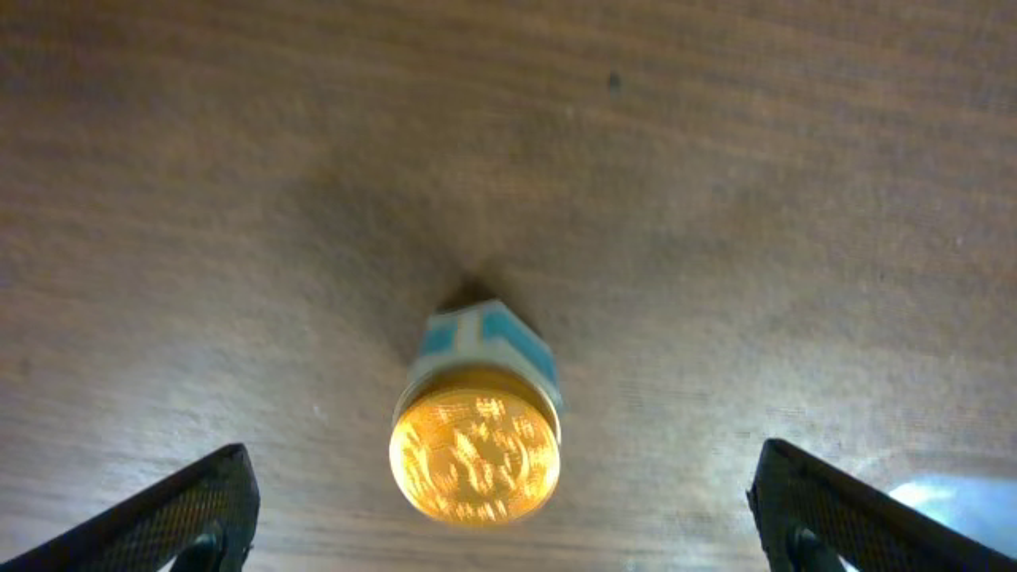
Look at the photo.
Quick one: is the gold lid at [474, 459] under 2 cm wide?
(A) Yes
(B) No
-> (B) No
